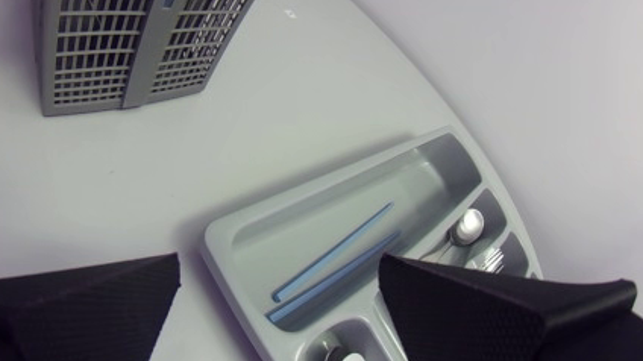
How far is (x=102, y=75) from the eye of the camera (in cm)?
18.3

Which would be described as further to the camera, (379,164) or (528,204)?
(528,204)

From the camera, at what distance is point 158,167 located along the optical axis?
226mm

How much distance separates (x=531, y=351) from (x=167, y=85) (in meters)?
0.268

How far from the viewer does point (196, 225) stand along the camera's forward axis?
222mm

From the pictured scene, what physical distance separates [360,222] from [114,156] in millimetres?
216

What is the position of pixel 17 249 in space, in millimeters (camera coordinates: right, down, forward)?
(-173, 42, 138)

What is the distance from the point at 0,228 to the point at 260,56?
1.017ft

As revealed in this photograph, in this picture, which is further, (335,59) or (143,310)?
(335,59)

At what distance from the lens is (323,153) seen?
339 millimetres

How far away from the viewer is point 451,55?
24.37 inches

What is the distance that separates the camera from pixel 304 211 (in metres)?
0.265

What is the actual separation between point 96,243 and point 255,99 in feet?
0.667

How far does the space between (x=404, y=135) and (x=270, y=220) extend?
28.7 centimetres

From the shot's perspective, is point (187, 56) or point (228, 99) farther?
point (228, 99)

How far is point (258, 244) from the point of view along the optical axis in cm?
23.8

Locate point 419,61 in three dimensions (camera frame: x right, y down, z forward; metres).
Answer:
(0.205, -0.241, 0.661)

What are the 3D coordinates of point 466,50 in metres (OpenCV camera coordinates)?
(0.288, -0.248, 0.598)

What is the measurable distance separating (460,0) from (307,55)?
37.1cm

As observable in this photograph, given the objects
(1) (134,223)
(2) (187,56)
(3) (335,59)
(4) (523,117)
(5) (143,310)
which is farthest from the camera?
(4) (523,117)

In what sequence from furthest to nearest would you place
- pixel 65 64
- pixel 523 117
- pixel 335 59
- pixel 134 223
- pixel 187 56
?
pixel 523 117, pixel 335 59, pixel 187 56, pixel 134 223, pixel 65 64

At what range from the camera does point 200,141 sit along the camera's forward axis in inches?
10.20

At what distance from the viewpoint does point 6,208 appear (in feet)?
0.468
